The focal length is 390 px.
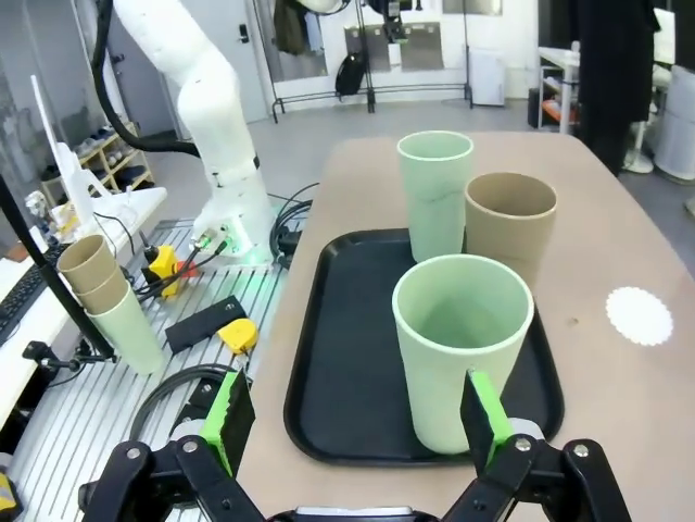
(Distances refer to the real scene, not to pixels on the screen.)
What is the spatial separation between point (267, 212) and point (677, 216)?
2506 mm

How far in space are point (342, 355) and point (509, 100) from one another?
13.458 ft

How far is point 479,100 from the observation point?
352.7cm

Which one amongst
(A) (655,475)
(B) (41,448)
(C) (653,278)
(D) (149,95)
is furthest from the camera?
(D) (149,95)

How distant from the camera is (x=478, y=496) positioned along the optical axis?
0.074 meters

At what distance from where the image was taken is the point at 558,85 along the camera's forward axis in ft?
8.176

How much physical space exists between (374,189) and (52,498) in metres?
0.767

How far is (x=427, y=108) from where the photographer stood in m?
3.621

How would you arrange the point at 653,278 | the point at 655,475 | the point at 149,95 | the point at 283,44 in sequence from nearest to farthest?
1. the point at 655,475
2. the point at 653,278
3. the point at 283,44
4. the point at 149,95

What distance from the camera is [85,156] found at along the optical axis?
2378 millimetres

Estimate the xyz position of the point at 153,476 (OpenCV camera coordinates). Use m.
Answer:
(-0.051, 0.053, 0.084)

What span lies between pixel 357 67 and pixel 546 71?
178.4 centimetres

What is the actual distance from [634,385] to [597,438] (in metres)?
0.082

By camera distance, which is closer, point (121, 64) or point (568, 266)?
point (568, 266)

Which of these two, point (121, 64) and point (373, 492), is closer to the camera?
point (373, 492)

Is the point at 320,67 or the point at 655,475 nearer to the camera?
the point at 655,475

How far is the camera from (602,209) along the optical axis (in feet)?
1.845

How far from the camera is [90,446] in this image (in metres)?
0.498

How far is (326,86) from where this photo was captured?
12.343ft

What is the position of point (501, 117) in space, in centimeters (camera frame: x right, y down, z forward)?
(138.9, -143.0, 325.2)

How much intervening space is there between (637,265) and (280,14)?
3784mm

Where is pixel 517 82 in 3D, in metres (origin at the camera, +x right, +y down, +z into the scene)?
(1.725, -1.973, 3.480)

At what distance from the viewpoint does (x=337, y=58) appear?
3547 mm
